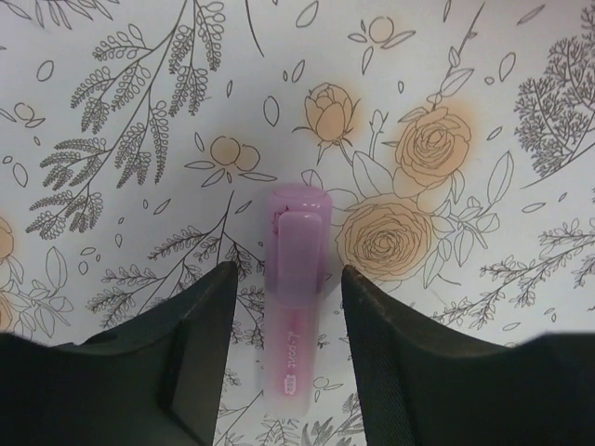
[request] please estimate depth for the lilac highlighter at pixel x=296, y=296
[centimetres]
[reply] Approximately 13.6 centimetres
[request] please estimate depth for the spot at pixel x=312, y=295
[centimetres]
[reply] Approximately 13.7 centimetres
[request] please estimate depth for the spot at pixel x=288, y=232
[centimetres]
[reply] Approximately 12.4 centimetres
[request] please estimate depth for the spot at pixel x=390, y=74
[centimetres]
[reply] Approximately 11.9 centimetres
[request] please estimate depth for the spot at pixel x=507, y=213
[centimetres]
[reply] Approximately 14.3 centimetres
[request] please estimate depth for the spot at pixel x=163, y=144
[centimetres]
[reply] Approximately 12.7 centimetres
